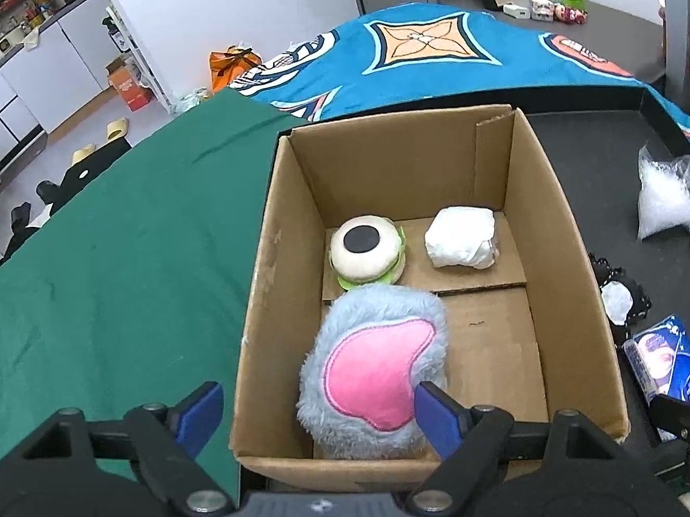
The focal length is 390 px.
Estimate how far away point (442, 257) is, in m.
0.24
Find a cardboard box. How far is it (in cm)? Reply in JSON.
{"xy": [530, 342], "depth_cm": 22.0}
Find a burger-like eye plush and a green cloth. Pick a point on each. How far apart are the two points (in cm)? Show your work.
Burger-like eye plush: pixel (366, 248), depth ≈ 24.8 cm
Green cloth: pixel (121, 307), depth ≈ 36.4 cm
Gap in the image plane ≈ 23.9 cm
Depth gap = 36.4 − 24.8 = 11.6 cm
Distance = √(gap in the image plane² + depth gap²) = √(23.9² + 11.6²) = 26.6 cm
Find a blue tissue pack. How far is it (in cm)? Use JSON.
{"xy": [649, 353], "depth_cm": 17.4}
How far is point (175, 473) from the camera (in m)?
0.07
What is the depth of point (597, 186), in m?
0.27
